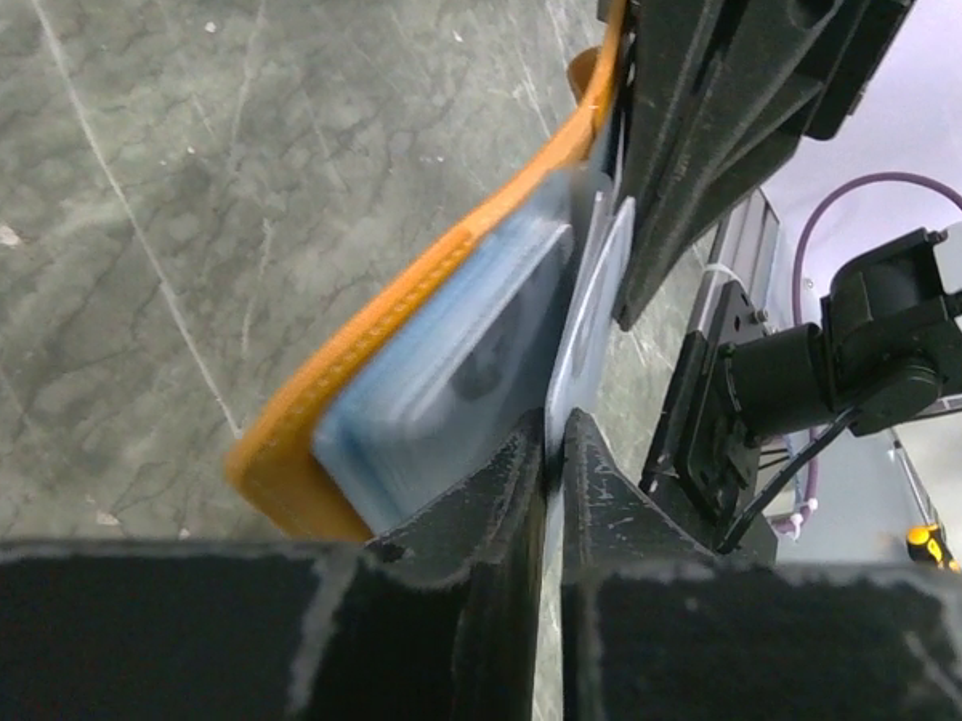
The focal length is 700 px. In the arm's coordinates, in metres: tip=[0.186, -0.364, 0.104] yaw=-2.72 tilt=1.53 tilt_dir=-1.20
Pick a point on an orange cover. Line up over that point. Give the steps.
Orange cover: at (274, 471)
Spot straight below the gripper: (313, 514)
Offset right in the image: about -0.051 m
Offset up in the image: about -0.026 m, ignoring height (the point only appears above the landing spot because of the viewpoint)
Image right, in the arm's axes = (cos(yaw), sin(yaw)) = (cos(-2.72), sin(-2.72)) = (-0.912, -0.409)
Image up, in the arm's axes = (-sin(yaw), cos(yaw)) = (0.409, -0.912)
Move = offset right * image right + offset up * image up = -0.051 * (-0.912, -0.409) + (-0.026) * (0.409, -0.912) = (0.036, 0.045) m
Target = tip + move = (0.186, -0.364) + (0.036, 0.045) = (0.222, -0.319) m
Distance to move = sqrt(0.036^2 + 0.045^2) = 0.058 m
Lined up to begin with (within 0.02 m)? 0.058 >= 0.02, so no
